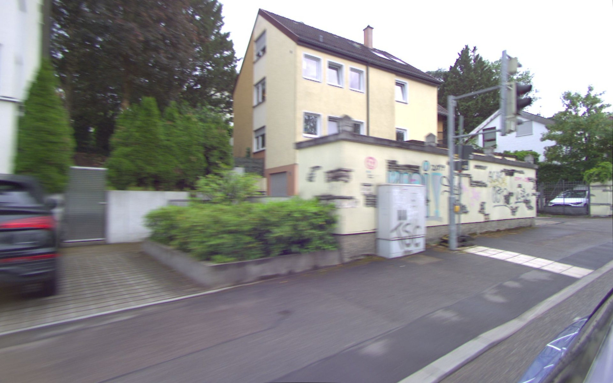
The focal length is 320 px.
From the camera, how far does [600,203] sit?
1745cm

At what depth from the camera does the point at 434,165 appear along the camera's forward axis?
781 centimetres

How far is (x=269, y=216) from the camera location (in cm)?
528

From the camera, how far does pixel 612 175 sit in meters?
16.9

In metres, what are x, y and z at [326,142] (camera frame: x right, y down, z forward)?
(0.49, -0.90, 6.50)

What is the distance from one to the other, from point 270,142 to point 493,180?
10.6 meters

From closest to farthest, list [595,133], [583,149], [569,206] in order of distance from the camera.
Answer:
1. [569,206]
2. [595,133]
3. [583,149]

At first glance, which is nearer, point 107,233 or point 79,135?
point 107,233

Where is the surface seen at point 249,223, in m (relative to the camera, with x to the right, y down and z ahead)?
(-0.87, 0.56, 5.19)

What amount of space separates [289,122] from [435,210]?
8.82 metres

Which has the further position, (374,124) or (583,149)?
(583,149)

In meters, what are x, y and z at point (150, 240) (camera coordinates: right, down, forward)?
(-3.41, 1.14, 7.10)

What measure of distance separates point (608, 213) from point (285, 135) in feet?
58.7

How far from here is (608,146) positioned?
2288cm

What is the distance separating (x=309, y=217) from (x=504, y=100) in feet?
14.7

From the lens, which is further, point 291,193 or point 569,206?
point 569,206

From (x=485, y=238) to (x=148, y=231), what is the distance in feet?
27.4

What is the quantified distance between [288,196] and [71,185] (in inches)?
244

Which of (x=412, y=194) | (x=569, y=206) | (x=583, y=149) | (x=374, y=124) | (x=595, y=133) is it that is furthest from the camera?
(x=583, y=149)

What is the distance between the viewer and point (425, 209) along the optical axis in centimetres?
685

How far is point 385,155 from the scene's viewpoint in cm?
683

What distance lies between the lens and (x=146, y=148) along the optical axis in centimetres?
954

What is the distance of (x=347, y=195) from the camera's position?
6130mm
